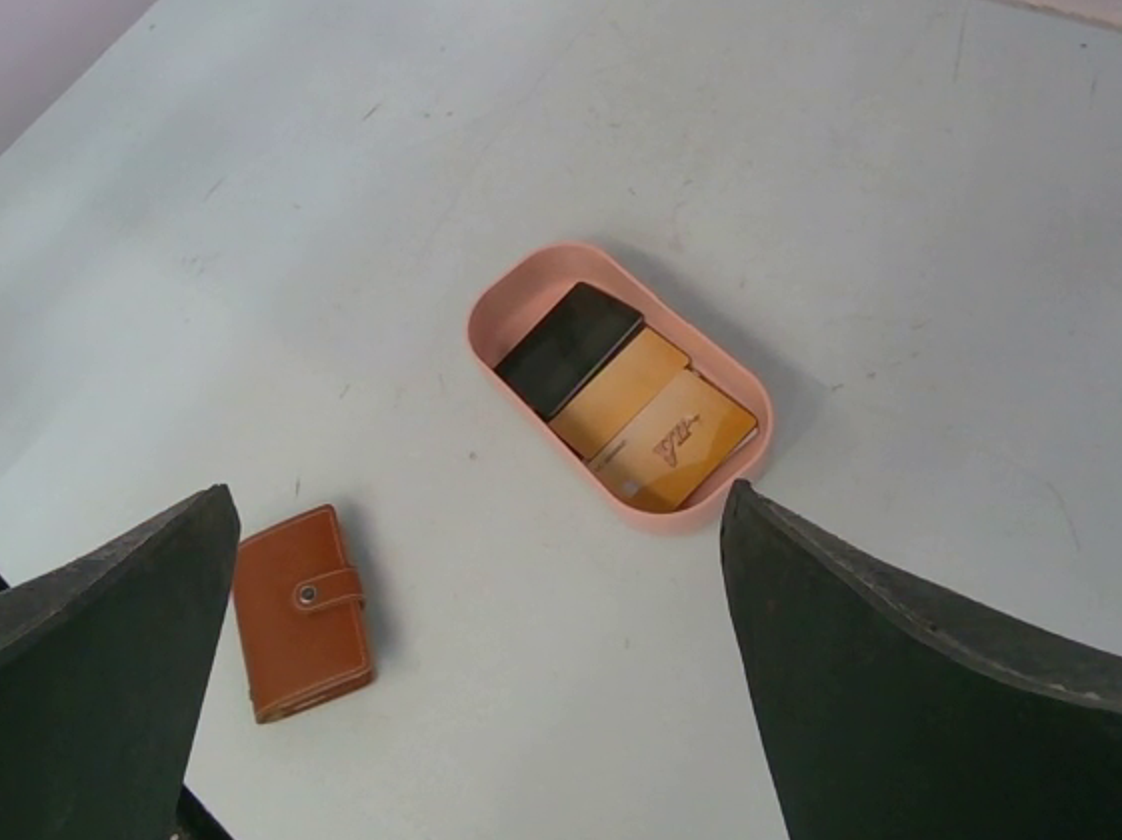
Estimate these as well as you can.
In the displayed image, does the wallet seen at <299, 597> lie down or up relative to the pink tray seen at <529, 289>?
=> down
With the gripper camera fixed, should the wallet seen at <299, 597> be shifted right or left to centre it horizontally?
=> right
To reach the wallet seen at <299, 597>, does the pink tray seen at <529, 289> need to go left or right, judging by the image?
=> left
